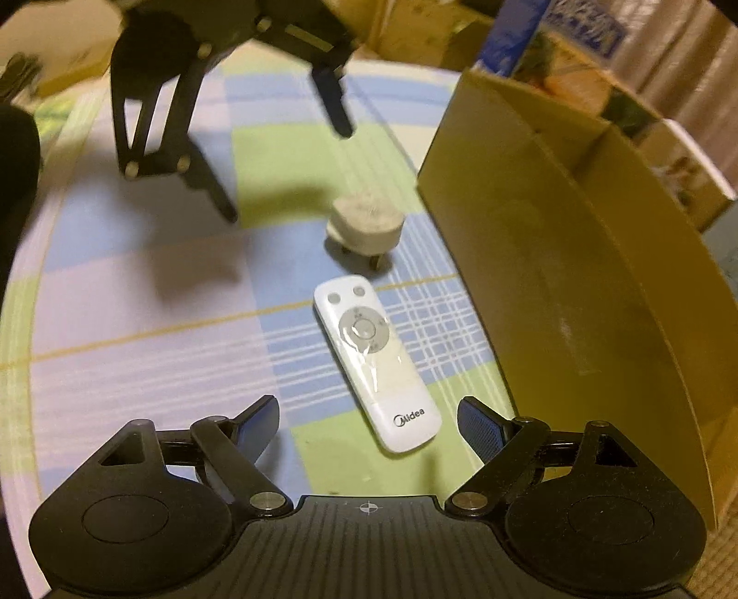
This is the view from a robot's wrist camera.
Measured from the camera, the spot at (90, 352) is 15.6 cm away.
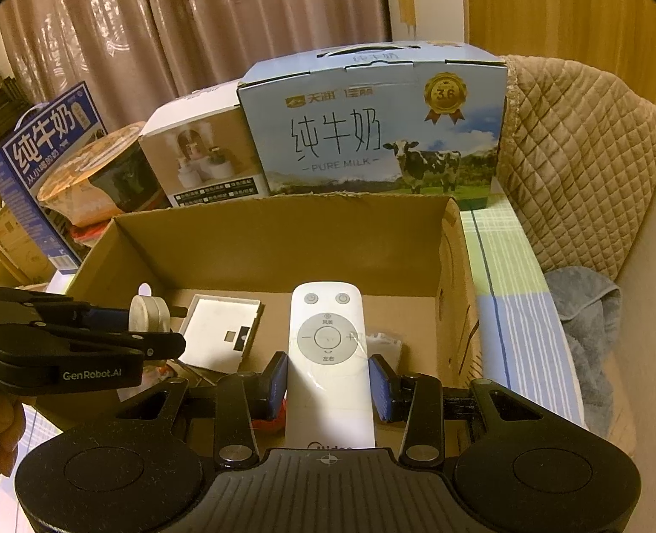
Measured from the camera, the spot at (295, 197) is 23.7 cm away.
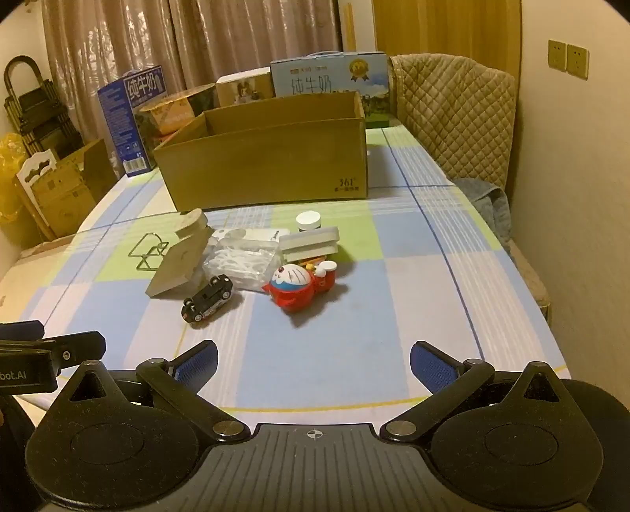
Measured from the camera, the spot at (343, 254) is 34.9 cm away.
